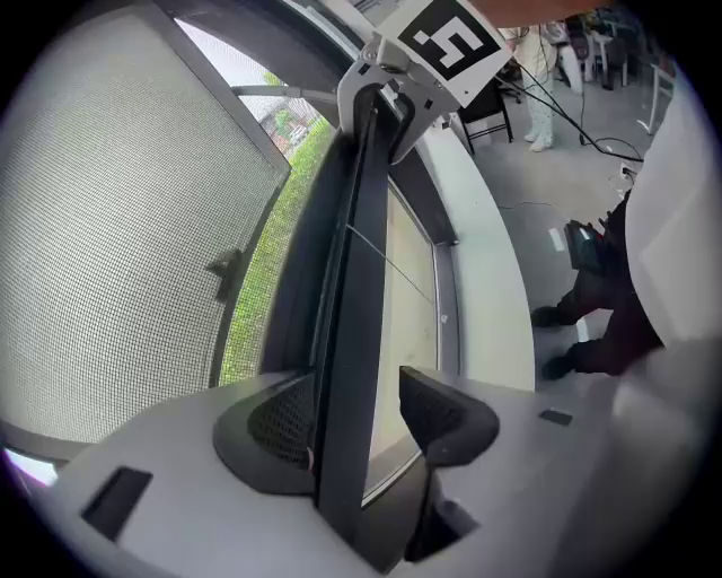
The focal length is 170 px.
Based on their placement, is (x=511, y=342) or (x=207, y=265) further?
(x=511, y=342)

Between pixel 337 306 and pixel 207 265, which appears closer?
pixel 337 306

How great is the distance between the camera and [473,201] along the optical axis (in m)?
0.807

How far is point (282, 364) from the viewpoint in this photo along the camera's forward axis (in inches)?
3.38

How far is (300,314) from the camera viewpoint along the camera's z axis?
3.89 inches

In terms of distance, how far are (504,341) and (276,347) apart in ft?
2.520

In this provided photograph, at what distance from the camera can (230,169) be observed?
12.40 inches

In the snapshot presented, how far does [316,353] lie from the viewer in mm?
98

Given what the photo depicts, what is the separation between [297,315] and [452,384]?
8.8 cm

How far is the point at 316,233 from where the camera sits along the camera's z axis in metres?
0.112

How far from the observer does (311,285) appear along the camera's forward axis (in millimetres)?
105

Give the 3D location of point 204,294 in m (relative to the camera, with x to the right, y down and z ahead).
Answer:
(-0.317, 0.014, 0.279)

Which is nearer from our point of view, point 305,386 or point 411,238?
point 305,386

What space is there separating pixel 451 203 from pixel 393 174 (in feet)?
1.948

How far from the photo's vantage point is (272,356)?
8.4cm

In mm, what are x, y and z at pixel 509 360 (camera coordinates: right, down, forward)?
(562, 276, 490)

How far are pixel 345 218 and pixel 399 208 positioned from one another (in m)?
0.606
